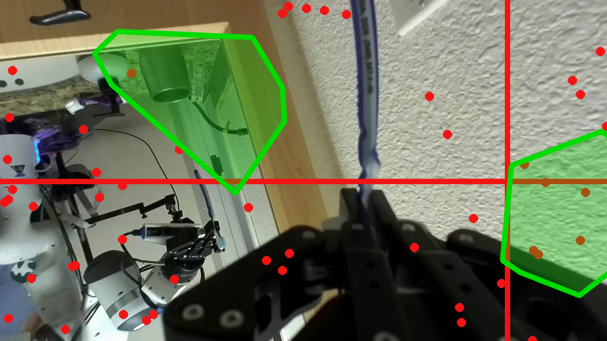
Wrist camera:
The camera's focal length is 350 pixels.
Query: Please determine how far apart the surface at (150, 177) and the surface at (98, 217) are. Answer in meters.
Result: 0.550 metres
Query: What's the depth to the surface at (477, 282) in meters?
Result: 0.091 metres
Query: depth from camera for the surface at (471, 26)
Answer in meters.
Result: 0.255 metres
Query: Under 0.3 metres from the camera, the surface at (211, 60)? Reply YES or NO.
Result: NO
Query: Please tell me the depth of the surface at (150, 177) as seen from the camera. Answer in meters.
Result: 2.116 metres
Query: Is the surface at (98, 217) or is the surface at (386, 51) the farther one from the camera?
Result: the surface at (98, 217)
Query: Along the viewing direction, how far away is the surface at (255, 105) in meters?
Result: 0.441 metres
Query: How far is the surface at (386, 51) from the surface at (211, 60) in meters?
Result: 0.508 metres
